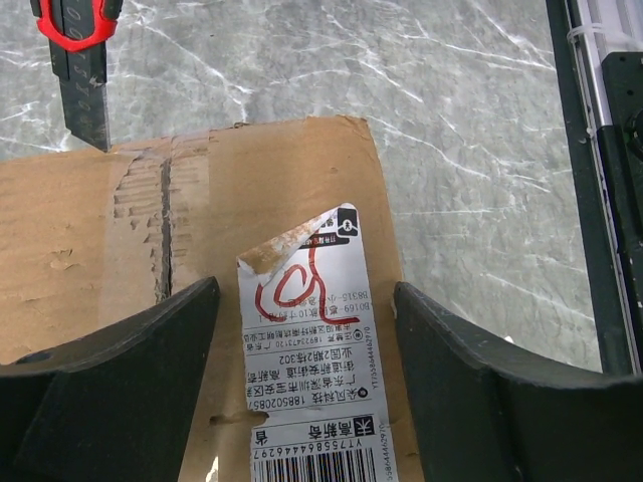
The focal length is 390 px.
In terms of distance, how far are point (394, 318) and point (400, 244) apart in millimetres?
212

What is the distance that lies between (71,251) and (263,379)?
0.10 metres

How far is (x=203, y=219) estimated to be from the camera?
0.16 m

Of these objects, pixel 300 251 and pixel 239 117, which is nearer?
pixel 300 251

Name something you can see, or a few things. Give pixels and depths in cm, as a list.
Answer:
- torn white label [311, 382]: 14.4 cm

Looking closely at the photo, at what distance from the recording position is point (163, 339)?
101 mm

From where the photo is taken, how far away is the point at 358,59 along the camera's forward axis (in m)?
0.42

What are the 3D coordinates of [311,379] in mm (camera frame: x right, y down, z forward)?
(-3, 50, 144)

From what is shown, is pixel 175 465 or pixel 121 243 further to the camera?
pixel 121 243

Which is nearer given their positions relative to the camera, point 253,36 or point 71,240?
point 71,240

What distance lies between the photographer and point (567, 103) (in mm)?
393

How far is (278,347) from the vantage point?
14.7 cm

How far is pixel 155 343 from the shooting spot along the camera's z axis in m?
0.10

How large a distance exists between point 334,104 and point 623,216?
0.29 m

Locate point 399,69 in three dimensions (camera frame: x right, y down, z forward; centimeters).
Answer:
(8.3, -18.3, 41.3)

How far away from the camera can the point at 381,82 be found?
1.341 ft

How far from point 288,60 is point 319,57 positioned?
1.33 inches

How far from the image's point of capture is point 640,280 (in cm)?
33.2
